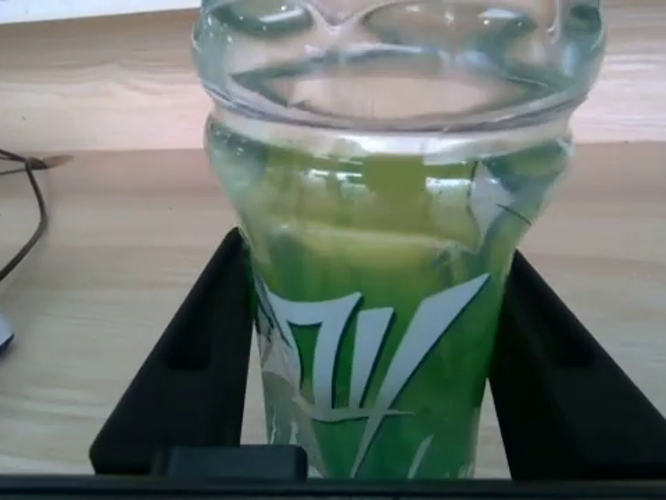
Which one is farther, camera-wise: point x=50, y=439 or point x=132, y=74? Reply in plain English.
Point x=132, y=74 lies farther out.
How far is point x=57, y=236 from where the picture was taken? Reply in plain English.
It's about 391 millimetres away.
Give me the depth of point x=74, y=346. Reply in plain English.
Close to 274 millimetres.
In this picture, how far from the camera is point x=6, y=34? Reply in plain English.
510 millimetres, roughly.
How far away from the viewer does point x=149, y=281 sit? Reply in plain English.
323 millimetres or so.
